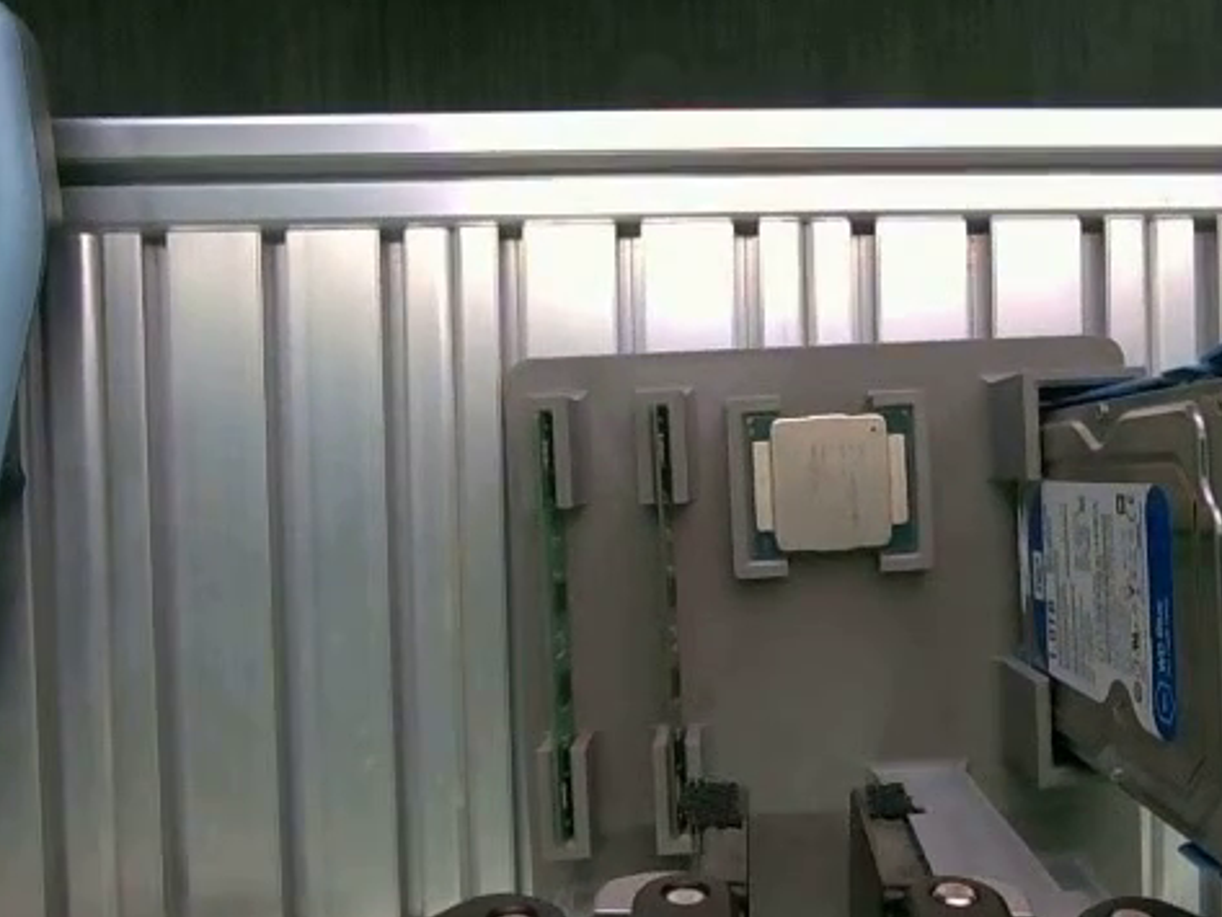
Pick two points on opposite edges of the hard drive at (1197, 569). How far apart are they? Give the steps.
True size ≈ 10.1 cm
Edges: (1197, 378), (1197, 845)
Size in pixels = 845 - 378 = 467 px
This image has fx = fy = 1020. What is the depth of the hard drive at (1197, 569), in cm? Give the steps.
Depth = focal length × true size / size in pixels = 1020 × 10.1 / 467 = 22.1 cm
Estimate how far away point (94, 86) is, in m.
1.16
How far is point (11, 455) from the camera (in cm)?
32.7
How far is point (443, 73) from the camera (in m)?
1.17
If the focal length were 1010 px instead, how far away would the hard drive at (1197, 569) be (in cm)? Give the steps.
Depth = focal length × true size / size in pixels = 1010 × 10.1 / 467 = 21.8 cm
